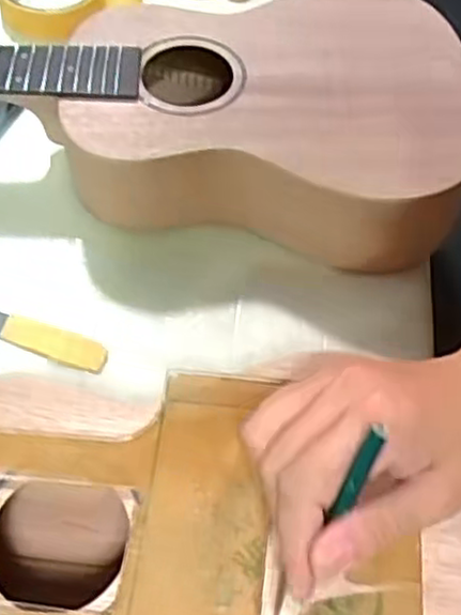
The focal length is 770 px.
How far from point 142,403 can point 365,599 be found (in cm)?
17.2

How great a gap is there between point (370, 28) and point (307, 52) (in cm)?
5.5

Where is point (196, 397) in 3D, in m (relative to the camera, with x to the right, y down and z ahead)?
(-0.016, 0.042, 0.364)

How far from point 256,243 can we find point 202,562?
9.24 inches

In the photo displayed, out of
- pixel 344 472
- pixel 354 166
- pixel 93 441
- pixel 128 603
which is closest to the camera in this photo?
pixel 344 472

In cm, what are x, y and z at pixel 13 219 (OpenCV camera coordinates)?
(-14.4, -5.9, 51.0)

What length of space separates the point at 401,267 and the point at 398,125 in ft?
0.298

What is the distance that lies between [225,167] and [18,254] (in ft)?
0.468

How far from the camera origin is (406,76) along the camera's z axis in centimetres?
49.2

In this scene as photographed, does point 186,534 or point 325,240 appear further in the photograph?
point 325,240

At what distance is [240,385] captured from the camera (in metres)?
0.366

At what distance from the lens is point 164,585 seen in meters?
0.319

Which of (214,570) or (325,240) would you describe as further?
(325,240)

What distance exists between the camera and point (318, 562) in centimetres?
27.3

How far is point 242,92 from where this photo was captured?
47.8 cm

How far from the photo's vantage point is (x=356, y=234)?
468mm

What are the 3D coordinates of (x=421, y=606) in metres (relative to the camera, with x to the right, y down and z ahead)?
(0.078, 0.121, 0.317)

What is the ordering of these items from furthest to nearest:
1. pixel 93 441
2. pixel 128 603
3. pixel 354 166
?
pixel 354 166 > pixel 93 441 > pixel 128 603

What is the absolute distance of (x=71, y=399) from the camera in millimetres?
367

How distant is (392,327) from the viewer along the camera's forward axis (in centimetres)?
48.7

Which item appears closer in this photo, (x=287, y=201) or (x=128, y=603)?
(x=128, y=603)

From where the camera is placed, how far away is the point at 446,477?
0.282m

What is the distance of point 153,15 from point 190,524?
345 mm
